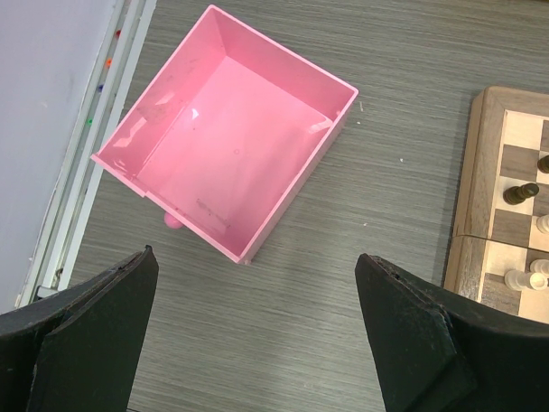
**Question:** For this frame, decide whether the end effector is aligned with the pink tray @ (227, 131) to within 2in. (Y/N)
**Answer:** N.

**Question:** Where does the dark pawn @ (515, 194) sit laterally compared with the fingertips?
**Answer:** Probably 21.4cm to the right.

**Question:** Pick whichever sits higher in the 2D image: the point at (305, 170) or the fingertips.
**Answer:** In the 2D image, the point at (305, 170) appears higher than the fingertips.

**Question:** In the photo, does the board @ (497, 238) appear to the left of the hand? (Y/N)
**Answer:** N.

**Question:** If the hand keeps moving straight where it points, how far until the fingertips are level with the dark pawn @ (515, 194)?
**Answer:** Looks like 12.1cm.

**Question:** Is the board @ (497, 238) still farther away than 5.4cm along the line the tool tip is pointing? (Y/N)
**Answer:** Y.

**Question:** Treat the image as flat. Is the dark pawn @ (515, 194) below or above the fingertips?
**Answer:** In the image, the dark pawn @ (515, 194) is above the fingertips.

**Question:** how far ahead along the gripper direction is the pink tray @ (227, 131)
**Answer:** About 21.2cm, forward only.

